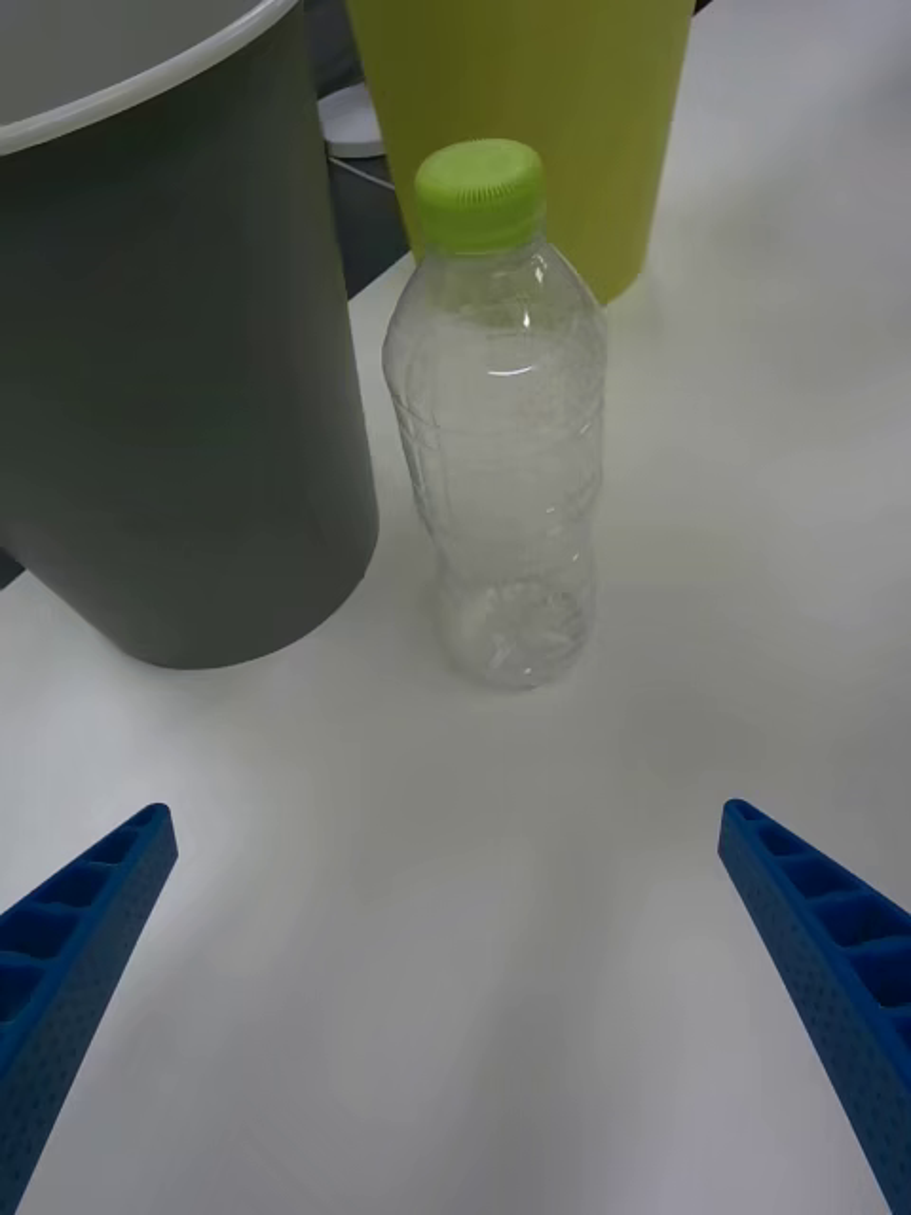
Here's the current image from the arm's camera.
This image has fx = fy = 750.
What's the actual width across the lime-green cap at pixel x=475, y=196? Reply in plain English. For the lime-green cap at pixel x=475, y=196, the width is 3.0 cm.
Range to the bottle at pixel x=494, y=369? Reply in plain English. The range from the camera to the bottle at pixel x=494, y=369 is 19.6 cm.
Give your best guess for how wide the bottle at pixel x=494, y=369 is. Reply in plain English. In reality, the bottle at pixel x=494, y=369 is 6.2 cm wide.
So how far is the gray bin at pixel x=181, y=420 from the lime-green cap at pixel x=475, y=196? Reply in plain English. As the crow flies, the gray bin at pixel x=181, y=420 to the lime-green cap at pixel x=475, y=196 is 11.7 cm.
Of the two, the gray bin at pixel x=181, y=420 and the lime-green cap at pixel x=475, y=196, which one is farther back? Reply in plain English. Of the gray bin at pixel x=181, y=420 and the lime-green cap at pixel x=475, y=196, the one sitting further away is the gray bin.
